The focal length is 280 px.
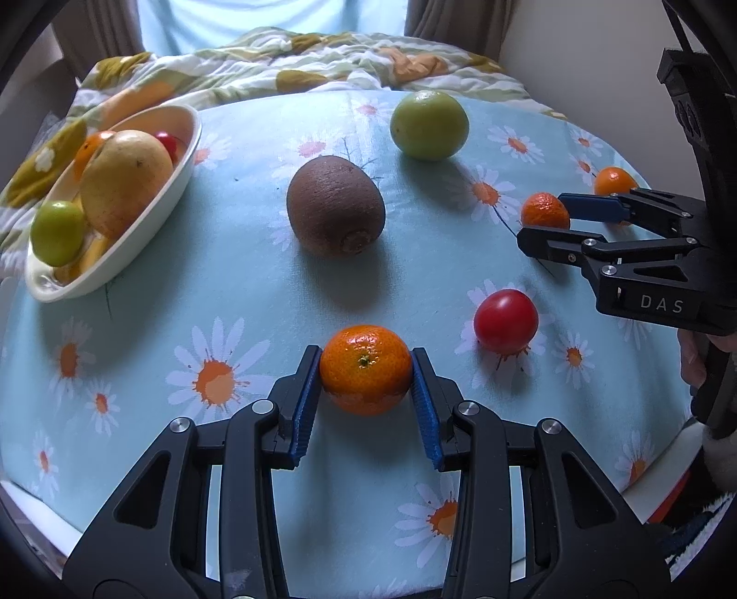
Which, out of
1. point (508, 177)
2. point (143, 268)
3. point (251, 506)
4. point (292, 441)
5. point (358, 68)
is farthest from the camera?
point (358, 68)

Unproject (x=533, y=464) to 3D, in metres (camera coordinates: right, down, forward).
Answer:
(0.049, 0.054, 0.060)

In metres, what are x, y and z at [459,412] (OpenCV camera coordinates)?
(0.028, 0.039, 0.076)

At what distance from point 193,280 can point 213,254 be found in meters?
0.020

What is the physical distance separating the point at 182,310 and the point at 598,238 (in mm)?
224

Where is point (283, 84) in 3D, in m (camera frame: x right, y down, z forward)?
(-0.192, -0.454, 0.519)

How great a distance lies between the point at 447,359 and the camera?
133 millimetres

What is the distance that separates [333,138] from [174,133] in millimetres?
148

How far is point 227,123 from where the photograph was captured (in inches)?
8.44

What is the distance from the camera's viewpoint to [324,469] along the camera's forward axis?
106 mm

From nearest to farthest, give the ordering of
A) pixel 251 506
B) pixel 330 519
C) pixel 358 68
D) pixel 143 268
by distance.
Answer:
pixel 251 506
pixel 330 519
pixel 143 268
pixel 358 68

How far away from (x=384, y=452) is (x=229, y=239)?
144mm

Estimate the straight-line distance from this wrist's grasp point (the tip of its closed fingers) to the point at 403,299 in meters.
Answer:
0.036

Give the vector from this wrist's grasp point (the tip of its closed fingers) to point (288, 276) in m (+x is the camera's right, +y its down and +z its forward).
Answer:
(-0.042, -0.038, 0.017)

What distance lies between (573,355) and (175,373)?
22.7cm

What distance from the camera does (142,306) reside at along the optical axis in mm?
132

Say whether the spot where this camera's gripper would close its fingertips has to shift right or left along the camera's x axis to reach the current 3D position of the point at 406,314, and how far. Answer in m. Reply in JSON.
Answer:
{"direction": "right", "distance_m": 0.020}

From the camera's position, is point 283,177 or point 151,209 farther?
point 283,177

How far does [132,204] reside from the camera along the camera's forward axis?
4.69 inches

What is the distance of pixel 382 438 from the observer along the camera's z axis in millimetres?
114

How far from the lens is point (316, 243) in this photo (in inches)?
5.29

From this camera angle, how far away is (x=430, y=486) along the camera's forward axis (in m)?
0.104

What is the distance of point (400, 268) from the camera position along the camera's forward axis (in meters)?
0.155

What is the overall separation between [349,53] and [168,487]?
100.4 cm

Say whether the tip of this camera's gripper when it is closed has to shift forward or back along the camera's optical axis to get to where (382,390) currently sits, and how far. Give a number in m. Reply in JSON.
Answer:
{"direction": "back", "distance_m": 0.034}

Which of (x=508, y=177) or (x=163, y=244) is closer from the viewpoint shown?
(x=163, y=244)

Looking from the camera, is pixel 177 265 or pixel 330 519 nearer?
pixel 330 519
